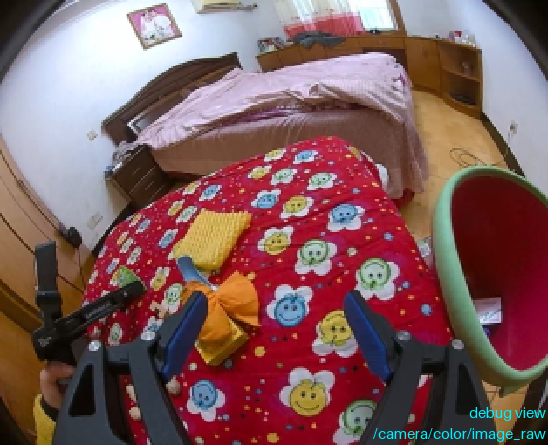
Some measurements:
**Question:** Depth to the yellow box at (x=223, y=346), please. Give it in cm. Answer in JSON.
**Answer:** {"value_cm": 14.5}

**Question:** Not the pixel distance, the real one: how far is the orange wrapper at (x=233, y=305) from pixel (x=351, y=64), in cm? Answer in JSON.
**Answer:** {"value_cm": 165.5}

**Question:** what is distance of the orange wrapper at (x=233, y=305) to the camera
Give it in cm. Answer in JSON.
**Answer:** {"value_cm": 15.7}

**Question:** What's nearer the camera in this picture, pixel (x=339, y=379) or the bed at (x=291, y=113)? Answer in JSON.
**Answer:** {"value": "pixel (x=339, y=379)"}

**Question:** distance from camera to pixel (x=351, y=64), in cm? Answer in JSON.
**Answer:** {"value_cm": 103.2}

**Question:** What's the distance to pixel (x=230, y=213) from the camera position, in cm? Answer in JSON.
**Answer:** {"value_cm": 27.4}

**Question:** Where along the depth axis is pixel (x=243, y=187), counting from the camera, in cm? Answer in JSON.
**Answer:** {"value_cm": 30.4}

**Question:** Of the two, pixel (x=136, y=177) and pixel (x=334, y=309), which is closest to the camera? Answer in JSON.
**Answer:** {"value": "pixel (x=334, y=309)"}

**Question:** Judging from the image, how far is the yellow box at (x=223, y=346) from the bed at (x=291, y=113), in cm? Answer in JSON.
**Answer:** {"value_cm": 86.5}

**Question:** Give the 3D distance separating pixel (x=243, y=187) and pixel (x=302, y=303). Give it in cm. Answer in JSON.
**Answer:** {"value_cm": 20.2}

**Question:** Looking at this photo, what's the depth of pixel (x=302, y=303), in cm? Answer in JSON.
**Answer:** {"value_cm": 16.4}

